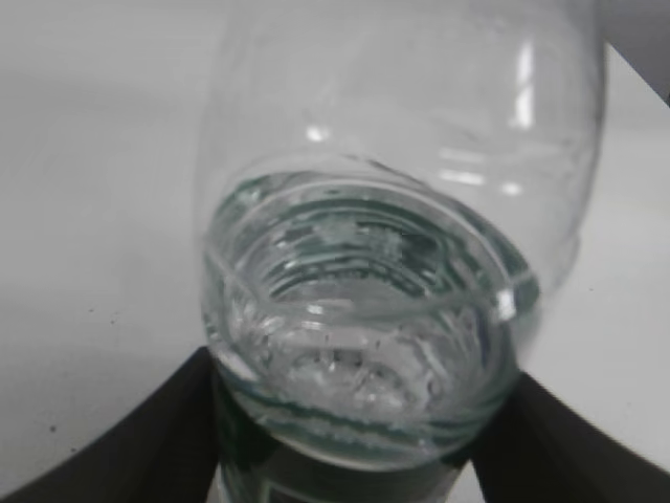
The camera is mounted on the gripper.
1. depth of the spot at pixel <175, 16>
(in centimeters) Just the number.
40.5
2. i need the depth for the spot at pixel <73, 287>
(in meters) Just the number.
0.196
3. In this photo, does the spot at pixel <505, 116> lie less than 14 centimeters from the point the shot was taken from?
no
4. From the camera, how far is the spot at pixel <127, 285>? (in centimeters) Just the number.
20.0
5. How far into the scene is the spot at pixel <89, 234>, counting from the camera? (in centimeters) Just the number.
21.8
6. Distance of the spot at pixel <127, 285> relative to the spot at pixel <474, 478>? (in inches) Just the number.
5.5
